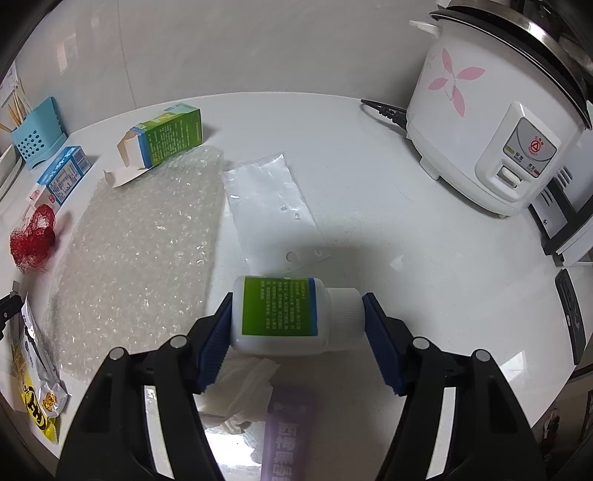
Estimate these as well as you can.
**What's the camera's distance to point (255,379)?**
4.0 inches

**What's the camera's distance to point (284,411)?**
4.2 inches

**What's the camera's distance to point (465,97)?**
5.7 inches

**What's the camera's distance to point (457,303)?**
6.2 inches

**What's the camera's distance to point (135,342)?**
4.6 inches

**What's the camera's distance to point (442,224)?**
8.0 inches

